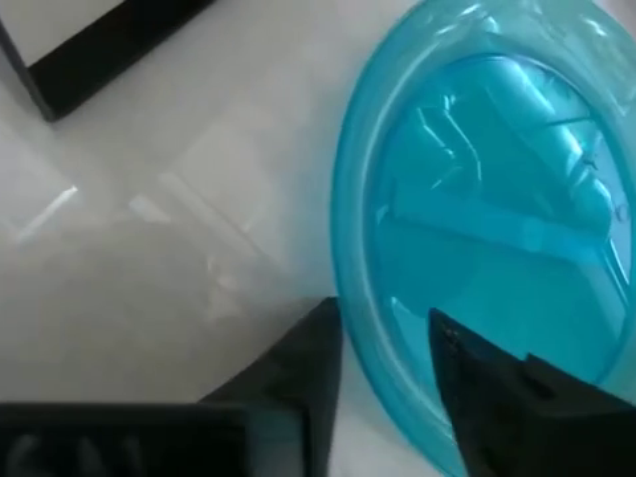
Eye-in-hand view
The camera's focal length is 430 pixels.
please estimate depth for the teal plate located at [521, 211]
Depth: 13.5 centimeters.
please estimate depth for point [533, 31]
Depth: 13.8 centimeters.
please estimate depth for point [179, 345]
Depth: 8.4 centimeters.
